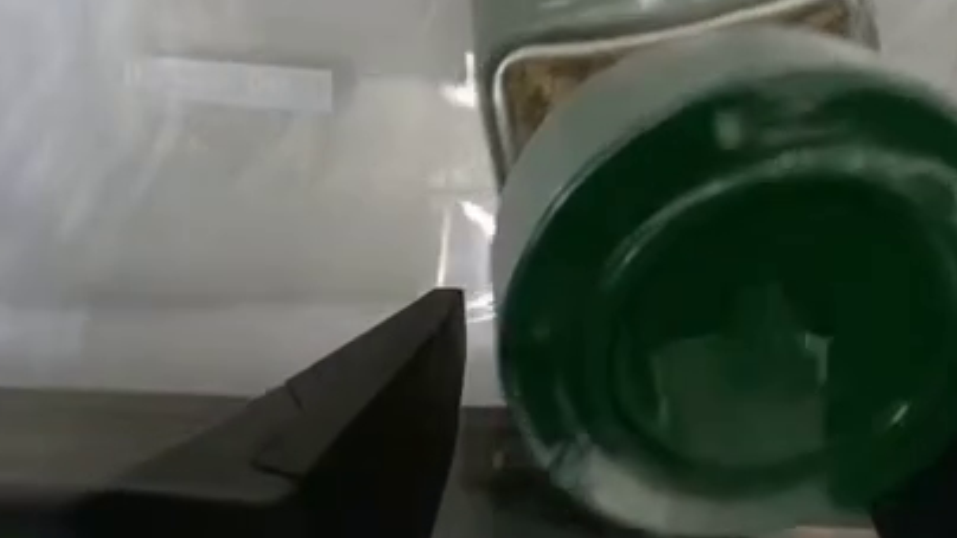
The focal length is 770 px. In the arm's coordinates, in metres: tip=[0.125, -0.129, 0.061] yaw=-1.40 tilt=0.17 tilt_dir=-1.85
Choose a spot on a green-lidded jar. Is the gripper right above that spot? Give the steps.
Green-lidded jar: at (761, 309)
Spot straight below the gripper: (579, 155)
Offset right in the picture: about 0.000 m
Offset up in the picture: about 0.026 m (as if seen from straight overhead; perspective puts the point's pixel below the landing spot)
Picture right, in the arm's axes = (cos(yaw), sin(yaw)) = (cos(-1.40), sin(-1.40)) = (0.170, -0.985)
Picture up, in the arm's axes = (-sin(yaw), cos(yaw)) = (0.985, 0.170)
Move = offset right * picture right + offset up * picture up = 0.000 * (0.170, -0.985) + 0.026 * (0.985, 0.170) = (0.026, 0.004) m
Target = tip + move = (0.125, -0.129) + (0.026, 0.004) = (0.151, -0.125) m
Length of the move = sqrt(0.026^2 + 0.004^2) = 0.026 m
Lined up (within 0.02 m)? 0.026 >= 0.02, so no
